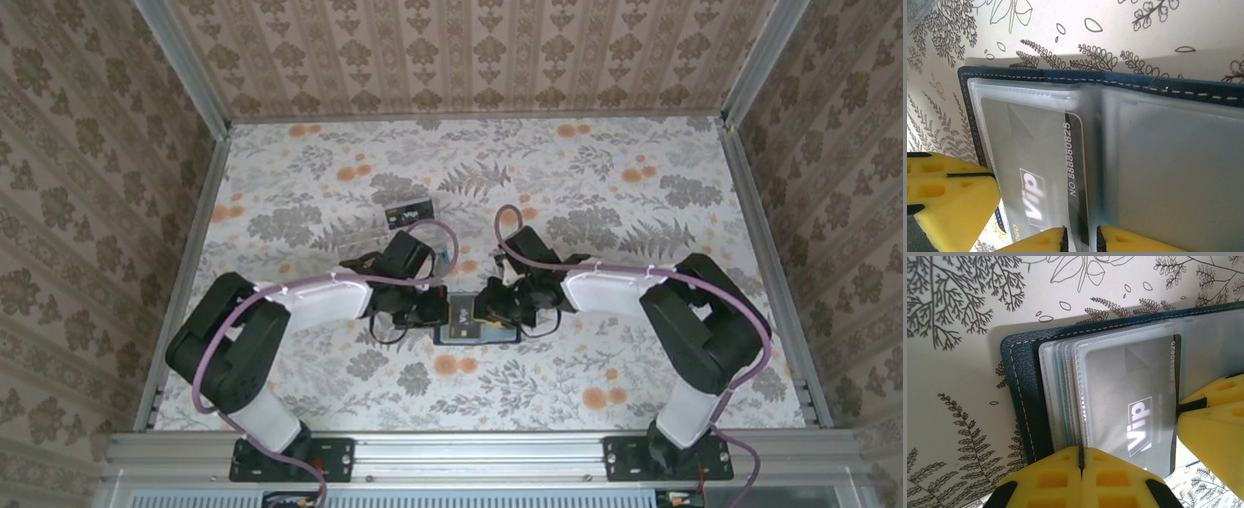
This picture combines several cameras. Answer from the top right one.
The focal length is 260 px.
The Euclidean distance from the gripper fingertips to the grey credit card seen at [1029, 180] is 3 centimetres.
